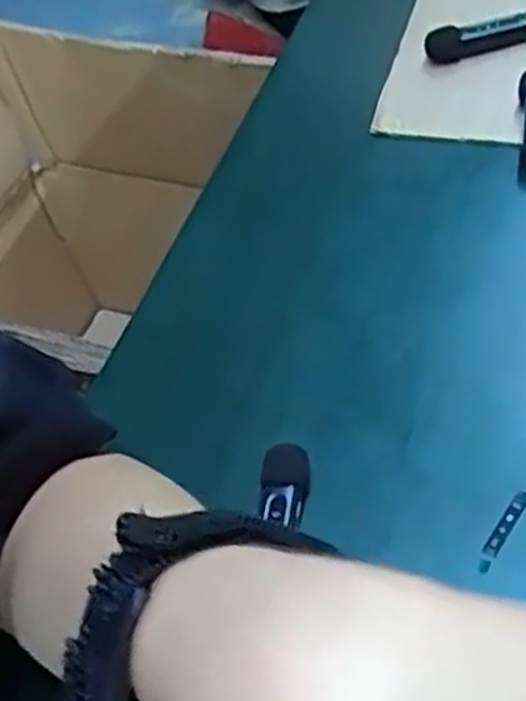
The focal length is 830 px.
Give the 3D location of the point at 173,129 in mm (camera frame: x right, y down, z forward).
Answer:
(-76, -200, 793)

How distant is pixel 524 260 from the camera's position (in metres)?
0.40

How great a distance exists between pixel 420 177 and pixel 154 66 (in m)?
0.38

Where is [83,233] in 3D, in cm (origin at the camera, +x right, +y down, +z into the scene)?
(-19.7, -13.1, 99.5)

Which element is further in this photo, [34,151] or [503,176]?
[34,151]

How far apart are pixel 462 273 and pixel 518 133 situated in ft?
0.34

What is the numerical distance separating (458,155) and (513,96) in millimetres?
48

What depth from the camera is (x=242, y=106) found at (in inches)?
29.24

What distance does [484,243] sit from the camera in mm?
419

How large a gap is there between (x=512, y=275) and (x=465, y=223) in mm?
47

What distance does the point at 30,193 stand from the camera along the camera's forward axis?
964mm

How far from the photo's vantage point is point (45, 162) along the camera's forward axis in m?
0.92

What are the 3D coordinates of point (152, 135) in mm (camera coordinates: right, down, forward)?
(-97, -197, 809)

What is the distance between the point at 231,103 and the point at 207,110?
0.092 feet

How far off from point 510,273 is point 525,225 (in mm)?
36

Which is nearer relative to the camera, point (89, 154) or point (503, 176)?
point (503, 176)

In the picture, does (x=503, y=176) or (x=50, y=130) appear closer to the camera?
(x=503, y=176)

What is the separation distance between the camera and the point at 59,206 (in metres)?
0.98

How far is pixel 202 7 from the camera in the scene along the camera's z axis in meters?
2.14

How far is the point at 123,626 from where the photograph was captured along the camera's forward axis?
145mm

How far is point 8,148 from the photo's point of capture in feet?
3.05
